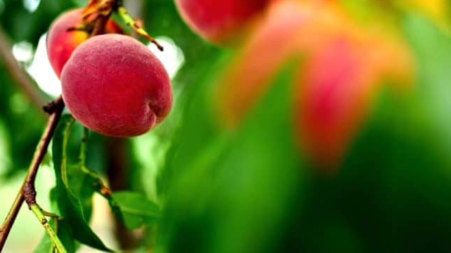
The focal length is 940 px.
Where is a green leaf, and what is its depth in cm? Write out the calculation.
Location: (136, 209)
Opposite edges: (112, 194), (155, 221)
Size in the image = sqrt((155 - 112)^2 + (221 - 194)^2) = 51 px
True size: about 3.5 cm
Distance from the camera = focal length * true size / size in the image = 940 * 3.5 / 51 = 64.5 cm
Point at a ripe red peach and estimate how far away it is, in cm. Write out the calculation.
Location: (116, 86)
Opposite edges: (68, 60), (167, 114)
Size in the image = sqrt((167 - 68)^2 + (114 - 60)^2) = 113 px
True size: about 6.4 cm
Distance from the camera = focal length * true size / size in the image = 940 * 6.4 / 113 = 53.2 cm
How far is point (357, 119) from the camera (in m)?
0.33
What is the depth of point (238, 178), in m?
0.33
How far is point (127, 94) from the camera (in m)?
0.54
